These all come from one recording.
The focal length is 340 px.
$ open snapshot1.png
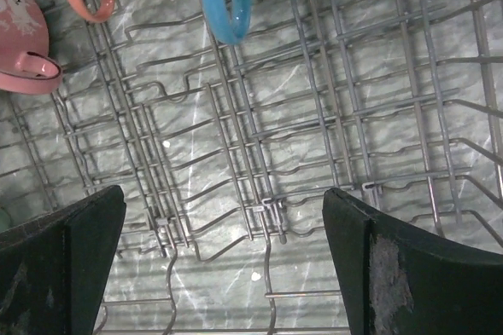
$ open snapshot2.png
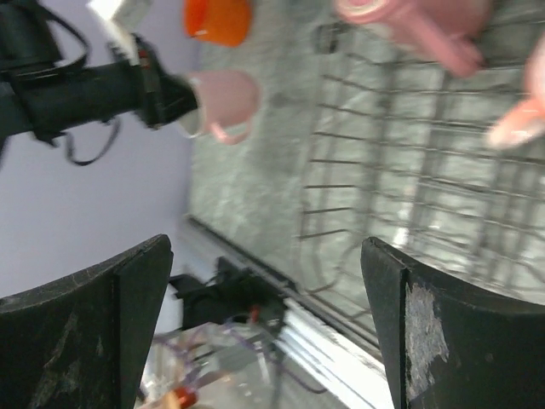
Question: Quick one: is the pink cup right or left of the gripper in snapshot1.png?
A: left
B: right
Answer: A

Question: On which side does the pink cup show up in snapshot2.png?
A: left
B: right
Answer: B

